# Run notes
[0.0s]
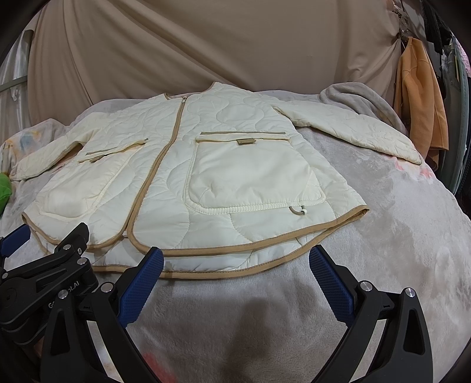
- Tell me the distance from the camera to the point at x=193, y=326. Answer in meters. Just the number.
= 0.100
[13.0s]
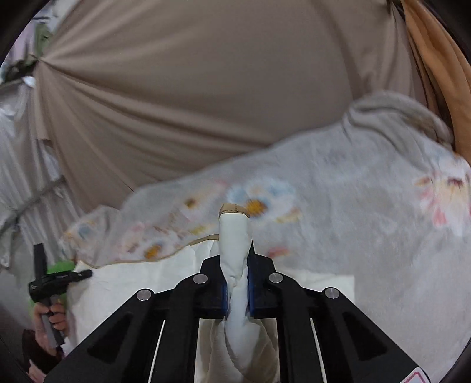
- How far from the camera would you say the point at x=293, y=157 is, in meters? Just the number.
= 0.502
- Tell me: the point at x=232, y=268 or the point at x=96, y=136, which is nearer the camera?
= point at x=232, y=268
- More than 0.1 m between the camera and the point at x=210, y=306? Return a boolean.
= false
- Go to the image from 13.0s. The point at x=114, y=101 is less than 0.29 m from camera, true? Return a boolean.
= false
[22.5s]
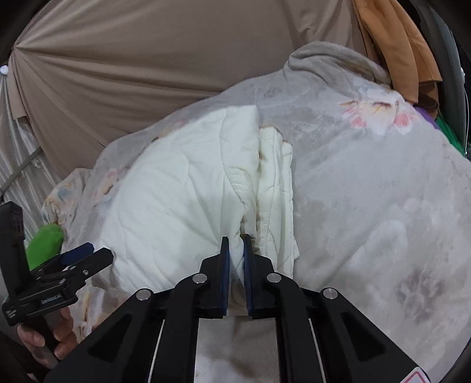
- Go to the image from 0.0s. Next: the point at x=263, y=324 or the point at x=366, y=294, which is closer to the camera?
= point at x=366, y=294
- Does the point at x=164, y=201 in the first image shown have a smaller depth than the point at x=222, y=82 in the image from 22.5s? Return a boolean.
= true
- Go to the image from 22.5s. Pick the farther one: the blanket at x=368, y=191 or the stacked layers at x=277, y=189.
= blanket
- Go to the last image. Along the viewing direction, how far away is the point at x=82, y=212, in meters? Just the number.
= 0.580
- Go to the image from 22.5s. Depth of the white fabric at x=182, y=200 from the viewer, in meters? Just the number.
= 0.153
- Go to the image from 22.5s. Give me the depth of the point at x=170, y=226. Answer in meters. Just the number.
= 0.146
